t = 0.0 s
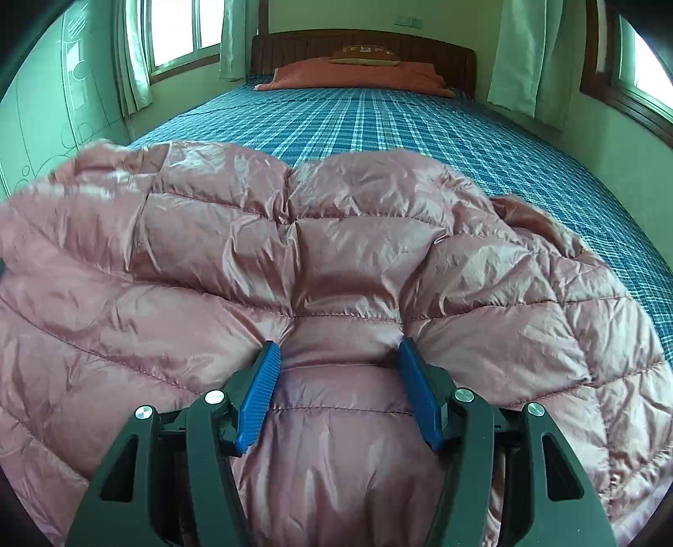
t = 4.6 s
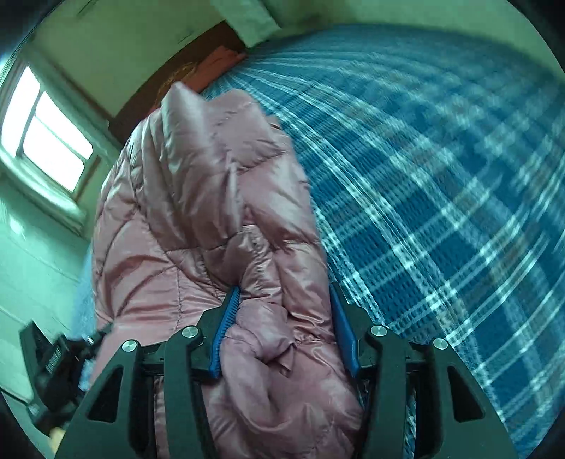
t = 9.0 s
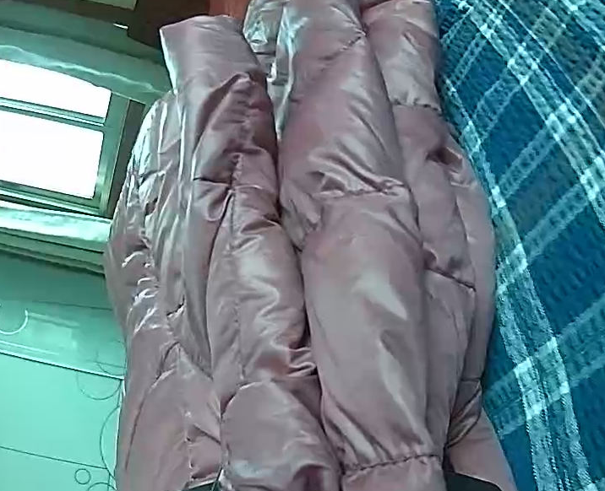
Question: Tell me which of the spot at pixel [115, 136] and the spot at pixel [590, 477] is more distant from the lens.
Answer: the spot at pixel [115, 136]

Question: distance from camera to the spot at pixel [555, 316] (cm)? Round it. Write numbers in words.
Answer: fifteen centimetres

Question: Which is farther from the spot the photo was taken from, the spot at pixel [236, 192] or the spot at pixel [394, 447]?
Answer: the spot at pixel [236, 192]

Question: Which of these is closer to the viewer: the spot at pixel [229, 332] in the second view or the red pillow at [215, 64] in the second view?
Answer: the spot at pixel [229, 332] in the second view

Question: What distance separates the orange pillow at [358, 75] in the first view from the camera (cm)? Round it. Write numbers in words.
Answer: one hundred two centimetres

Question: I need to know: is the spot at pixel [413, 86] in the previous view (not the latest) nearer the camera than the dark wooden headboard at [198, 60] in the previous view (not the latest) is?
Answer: yes

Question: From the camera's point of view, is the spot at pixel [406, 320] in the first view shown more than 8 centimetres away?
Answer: yes

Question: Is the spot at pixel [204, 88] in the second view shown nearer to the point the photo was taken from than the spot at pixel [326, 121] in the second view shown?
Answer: no

